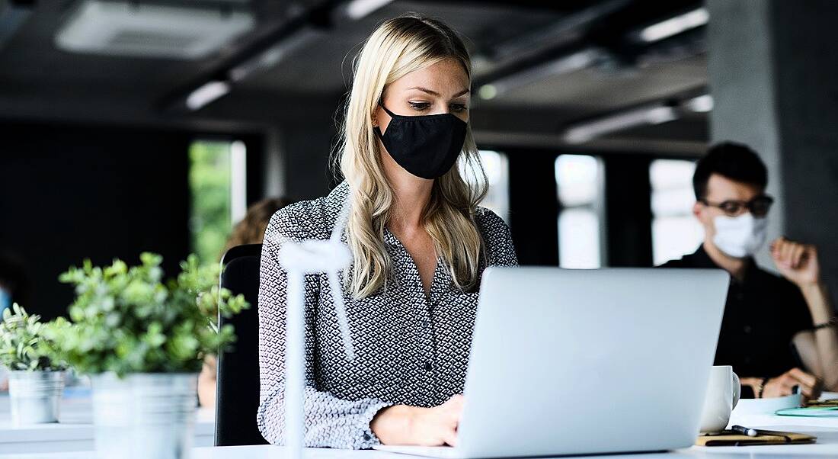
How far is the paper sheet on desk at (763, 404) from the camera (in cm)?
206.8
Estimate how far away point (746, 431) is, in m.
1.660
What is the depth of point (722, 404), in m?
1.658
